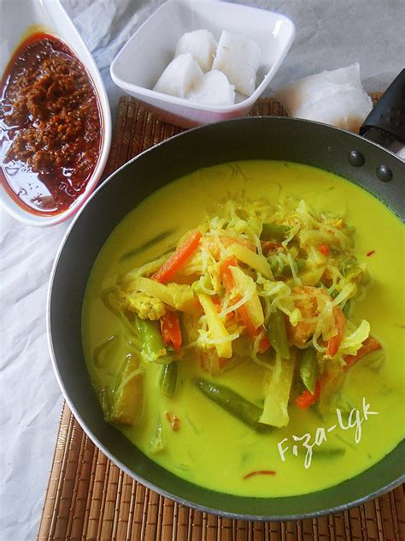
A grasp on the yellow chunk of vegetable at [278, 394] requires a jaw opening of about 1.4 cm.
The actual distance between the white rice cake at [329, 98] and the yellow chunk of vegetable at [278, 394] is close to 23.2 cm.
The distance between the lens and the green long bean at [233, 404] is 47.9 cm.
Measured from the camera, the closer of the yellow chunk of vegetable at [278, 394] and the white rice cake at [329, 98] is the yellow chunk of vegetable.
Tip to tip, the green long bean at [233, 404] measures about 5.2 cm.
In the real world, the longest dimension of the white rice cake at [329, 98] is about 6.9 cm.
